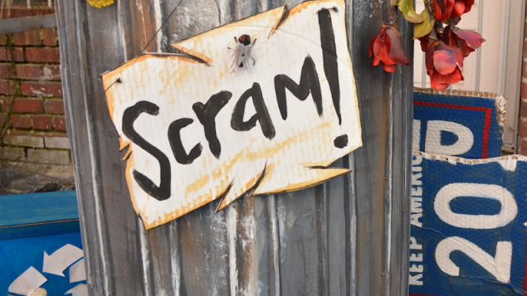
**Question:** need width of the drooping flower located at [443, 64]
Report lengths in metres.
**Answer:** 0.08m.

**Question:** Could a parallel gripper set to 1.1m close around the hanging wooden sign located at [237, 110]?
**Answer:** Yep.

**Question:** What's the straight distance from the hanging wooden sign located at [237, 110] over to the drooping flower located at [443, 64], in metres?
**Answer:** 0.38m.

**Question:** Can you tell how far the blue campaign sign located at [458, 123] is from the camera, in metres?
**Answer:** 2.30m.

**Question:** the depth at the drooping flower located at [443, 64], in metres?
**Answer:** 1.65m.

